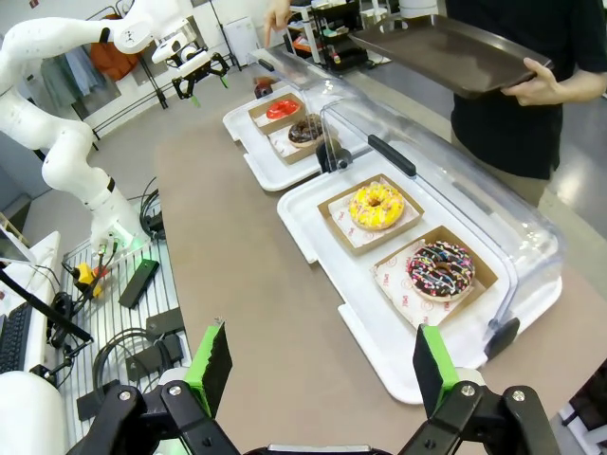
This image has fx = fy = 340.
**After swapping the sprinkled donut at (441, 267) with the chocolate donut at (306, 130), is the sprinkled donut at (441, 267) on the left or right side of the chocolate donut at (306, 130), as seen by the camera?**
left

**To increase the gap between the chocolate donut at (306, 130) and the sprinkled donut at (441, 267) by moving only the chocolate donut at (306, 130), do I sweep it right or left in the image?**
left

